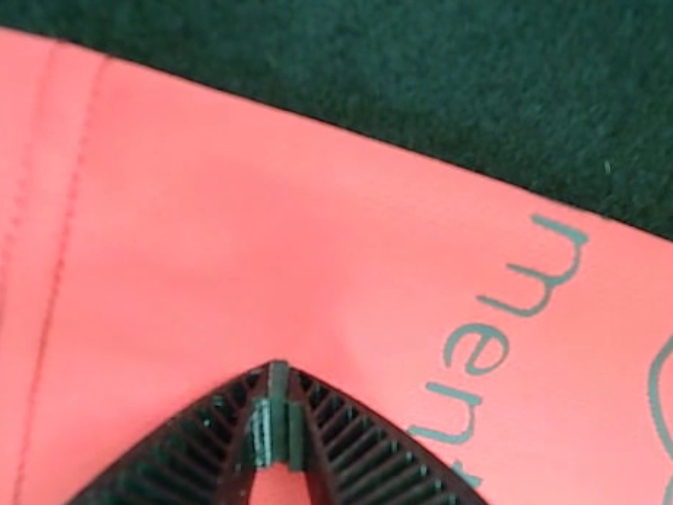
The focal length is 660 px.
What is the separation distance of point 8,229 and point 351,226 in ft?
0.208

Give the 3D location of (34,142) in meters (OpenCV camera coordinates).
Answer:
(-0.054, -0.020, 0.121)

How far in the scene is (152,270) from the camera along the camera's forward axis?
12.6 centimetres

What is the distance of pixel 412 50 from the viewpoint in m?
0.155

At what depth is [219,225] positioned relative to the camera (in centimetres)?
12.9

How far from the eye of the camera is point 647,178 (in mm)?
171

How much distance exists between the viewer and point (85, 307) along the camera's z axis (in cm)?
12.3

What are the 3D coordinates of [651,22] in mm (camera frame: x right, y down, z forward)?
(79, -58, 169)

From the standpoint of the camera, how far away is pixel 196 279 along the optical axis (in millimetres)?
128

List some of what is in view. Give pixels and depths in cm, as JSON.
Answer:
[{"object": "hem", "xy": [22, 231], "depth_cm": 12.0}]

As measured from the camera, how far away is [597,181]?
16.8 cm

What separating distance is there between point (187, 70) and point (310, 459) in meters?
0.084

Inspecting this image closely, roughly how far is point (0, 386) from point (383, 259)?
75 millimetres

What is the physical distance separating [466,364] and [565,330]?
25 mm

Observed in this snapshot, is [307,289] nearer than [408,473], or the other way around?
[408,473]

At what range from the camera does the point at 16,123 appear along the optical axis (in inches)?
4.72

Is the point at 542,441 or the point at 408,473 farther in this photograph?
the point at 542,441
